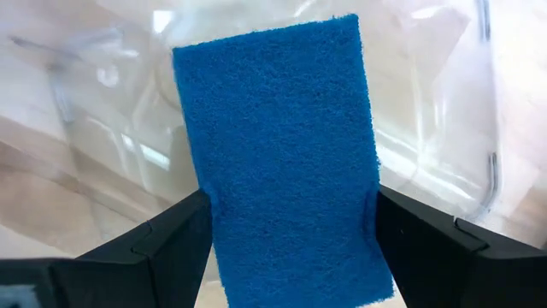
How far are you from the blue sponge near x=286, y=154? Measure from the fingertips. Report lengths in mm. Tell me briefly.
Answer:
The distance from the fingertips to the blue sponge near x=286, y=154 is 25 millimeters.
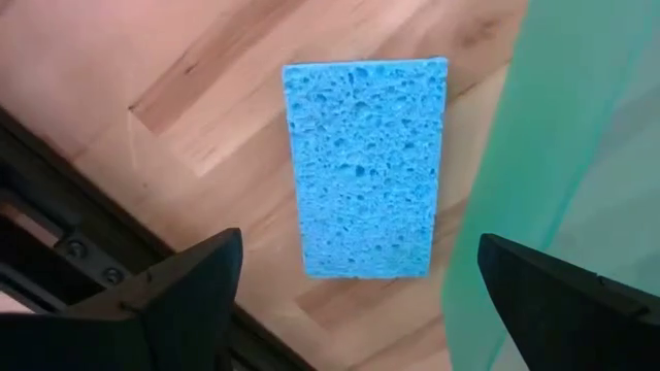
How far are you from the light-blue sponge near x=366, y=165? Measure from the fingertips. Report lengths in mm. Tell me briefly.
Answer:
The distance from the fingertips to the light-blue sponge near x=366, y=165 is 43 millimeters.
